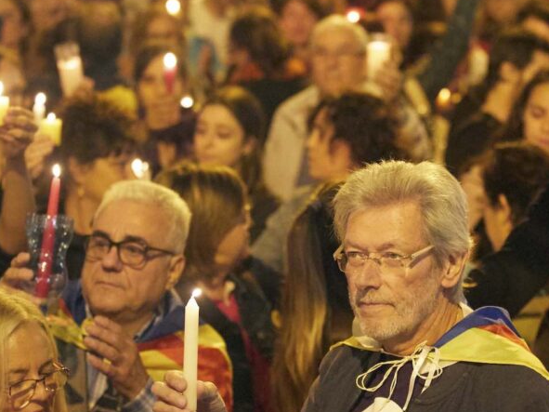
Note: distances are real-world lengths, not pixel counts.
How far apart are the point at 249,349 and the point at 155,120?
500 cm

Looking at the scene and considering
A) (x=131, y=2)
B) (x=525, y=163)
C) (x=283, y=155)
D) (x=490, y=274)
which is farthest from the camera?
(x=131, y=2)

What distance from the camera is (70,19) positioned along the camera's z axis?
701 inches

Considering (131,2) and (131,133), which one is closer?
(131,133)

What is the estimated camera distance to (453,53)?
62.0 feet

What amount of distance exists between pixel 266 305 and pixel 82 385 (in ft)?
6.11

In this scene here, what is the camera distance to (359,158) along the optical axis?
480 inches

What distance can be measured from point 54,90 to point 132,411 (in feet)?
29.6

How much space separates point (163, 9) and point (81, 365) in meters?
9.61

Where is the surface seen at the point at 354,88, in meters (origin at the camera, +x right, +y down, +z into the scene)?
(0.36, -0.52, 14.38)

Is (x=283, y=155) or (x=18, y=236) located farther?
(x=283, y=155)

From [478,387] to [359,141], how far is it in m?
5.39

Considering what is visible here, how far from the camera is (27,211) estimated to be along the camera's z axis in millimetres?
9736

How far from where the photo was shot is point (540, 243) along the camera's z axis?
9448 millimetres

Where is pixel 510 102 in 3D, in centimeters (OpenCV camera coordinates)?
(115, -50, 1563)

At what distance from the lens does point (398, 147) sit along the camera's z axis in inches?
481

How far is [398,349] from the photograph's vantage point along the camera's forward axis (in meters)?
7.22

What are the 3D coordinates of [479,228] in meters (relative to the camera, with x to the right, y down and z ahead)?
(0.77, 0.08, 12.06)

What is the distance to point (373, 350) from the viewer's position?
7.36 m

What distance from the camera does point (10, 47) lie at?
739 inches

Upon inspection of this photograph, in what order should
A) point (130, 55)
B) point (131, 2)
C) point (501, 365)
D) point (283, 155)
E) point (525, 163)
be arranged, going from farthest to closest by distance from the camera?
point (131, 2)
point (130, 55)
point (283, 155)
point (525, 163)
point (501, 365)

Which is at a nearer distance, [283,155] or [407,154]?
[407,154]

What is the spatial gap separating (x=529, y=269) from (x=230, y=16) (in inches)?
511
